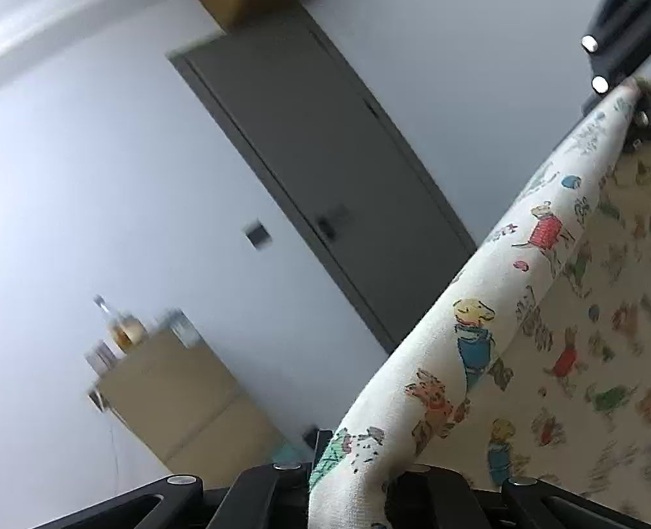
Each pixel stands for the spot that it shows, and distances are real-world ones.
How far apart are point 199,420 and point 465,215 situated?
1.65 metres

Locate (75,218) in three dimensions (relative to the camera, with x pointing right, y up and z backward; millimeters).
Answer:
(-1003, 214, -1765)

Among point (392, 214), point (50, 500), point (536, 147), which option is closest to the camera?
point (50, 500)

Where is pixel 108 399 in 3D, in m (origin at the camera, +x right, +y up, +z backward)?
(-0.688, -0.405, -1.371)

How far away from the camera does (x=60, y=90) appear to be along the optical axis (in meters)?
1.81

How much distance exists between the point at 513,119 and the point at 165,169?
1.47 meters

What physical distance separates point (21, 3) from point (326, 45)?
1.49m

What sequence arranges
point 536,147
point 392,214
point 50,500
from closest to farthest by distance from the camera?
point 50,500, point 536,147, point 392,214

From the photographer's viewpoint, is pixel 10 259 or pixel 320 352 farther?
pixel 320 352

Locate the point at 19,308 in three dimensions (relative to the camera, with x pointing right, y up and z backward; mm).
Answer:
(-1204, -131, -1618)

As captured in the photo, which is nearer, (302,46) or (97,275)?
(97,275)

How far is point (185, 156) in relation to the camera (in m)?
1.99

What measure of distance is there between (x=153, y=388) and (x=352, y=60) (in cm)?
181.1

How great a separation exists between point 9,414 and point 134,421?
658 mm

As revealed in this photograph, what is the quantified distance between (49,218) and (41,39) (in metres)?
0.79

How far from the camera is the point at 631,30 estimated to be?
0.20 metres

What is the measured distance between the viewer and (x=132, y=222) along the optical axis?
185.3cm

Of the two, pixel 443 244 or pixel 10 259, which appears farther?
pixel 443 244

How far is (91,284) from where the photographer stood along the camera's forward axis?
1.75 m

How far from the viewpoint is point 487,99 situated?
6.252 ft

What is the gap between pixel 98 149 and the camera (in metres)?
1.84

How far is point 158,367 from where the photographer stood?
4.736 feet

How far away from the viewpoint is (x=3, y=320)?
1585 mm
